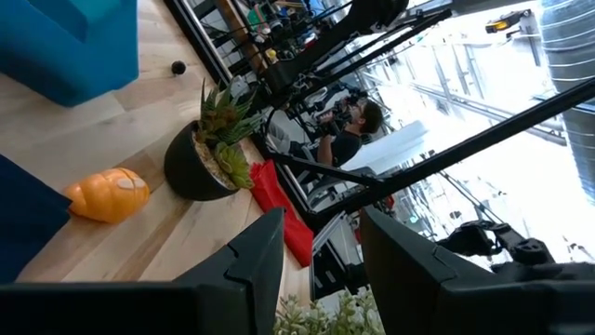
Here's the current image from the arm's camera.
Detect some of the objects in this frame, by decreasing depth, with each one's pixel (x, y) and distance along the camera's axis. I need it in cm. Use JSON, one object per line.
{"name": "red cloth", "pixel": [267, 192], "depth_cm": 61.2}
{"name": "small black ball", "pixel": [178, 67], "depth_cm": 52.8}
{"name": "green leafy plant", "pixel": [231, 160], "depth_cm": 37.1}
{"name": "green leafy plant", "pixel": [224, 119], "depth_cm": 36.0}
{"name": "potted succulent plant", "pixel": [206, 160], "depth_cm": 34.6}
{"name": "orange pumpkin", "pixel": [112, 195], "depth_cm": 23.7}
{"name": "dark blue cloth", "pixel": [32, 212], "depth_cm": 19.3}

